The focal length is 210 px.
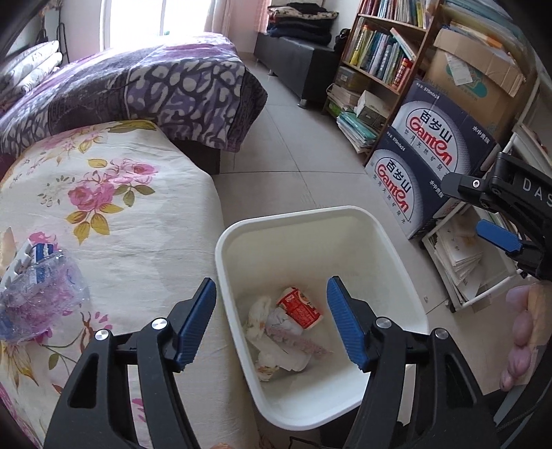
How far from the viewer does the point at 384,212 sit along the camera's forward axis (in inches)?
27.58

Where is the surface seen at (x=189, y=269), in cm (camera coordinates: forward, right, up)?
(19.3, -8.0, -4.0)

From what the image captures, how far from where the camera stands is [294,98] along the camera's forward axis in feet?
3.88

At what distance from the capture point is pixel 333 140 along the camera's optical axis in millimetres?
927

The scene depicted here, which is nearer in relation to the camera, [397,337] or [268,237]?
[397,337]

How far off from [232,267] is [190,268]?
71mm

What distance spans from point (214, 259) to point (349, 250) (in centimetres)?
21.6

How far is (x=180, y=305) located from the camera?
85 millimetres

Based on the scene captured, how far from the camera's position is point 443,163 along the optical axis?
471 mm

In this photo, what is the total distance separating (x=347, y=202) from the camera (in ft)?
2.26

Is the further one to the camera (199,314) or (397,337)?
(199,314)

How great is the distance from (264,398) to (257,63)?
2.41 meters

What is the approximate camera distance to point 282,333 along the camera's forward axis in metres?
0.37

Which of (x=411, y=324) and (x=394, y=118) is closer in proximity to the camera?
(x=411, y=324)

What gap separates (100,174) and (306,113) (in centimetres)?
110.6

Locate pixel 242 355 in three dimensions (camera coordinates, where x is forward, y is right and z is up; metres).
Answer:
(0.153, -0.024, -0.105)

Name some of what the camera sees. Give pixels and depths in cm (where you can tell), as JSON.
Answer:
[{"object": "floral bedcover", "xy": [121, 214], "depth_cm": 20.7}, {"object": "white bin", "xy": [294, 217], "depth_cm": 25.0}, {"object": "crushed plastic bottle", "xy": [38, 287]}, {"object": "red carton", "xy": [298, 307], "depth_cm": 40.5}]

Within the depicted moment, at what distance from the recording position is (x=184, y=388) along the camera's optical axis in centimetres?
12.9
